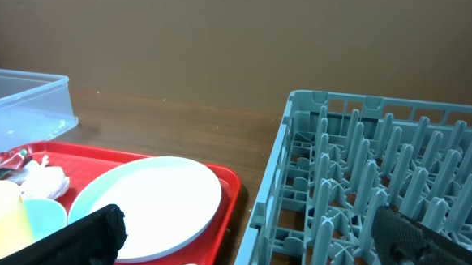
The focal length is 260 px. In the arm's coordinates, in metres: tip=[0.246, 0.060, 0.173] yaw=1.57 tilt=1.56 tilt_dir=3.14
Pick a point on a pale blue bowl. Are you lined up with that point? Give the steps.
Pale blue bowl: at (45, 211)
Where the gripper would land if lowered straight down: below the picture
Gap right in the picture ≈ -0.223 m
Gap up in the picture ≈ 0.148 m
Picture right, in the arm's axes = (cos(yaw), sin(yaw)) = (cos(1.57), sin(1.57)) = (0.001, 1.000)
Picture up, in the arm's axes = (-sin(yaw), cos(yaw)) = (-1.000, 0.001)
Move = gap right * picture right + gap up * picture up = -0.223 * (0.001, 1.000) + 0.148 * (-1.000, 0.001) = (-0.148, -0.223) m
Target = tip + move = (0.246, 0.060) + (-0.148, -0.223) = (0.098, -0.163) m
Distance to move = sqrt((-0.148)^2 + (-0.223)^2) = 0.268 m
Lined up (within 0.02 m)? 0.268 >= 0.02, so no
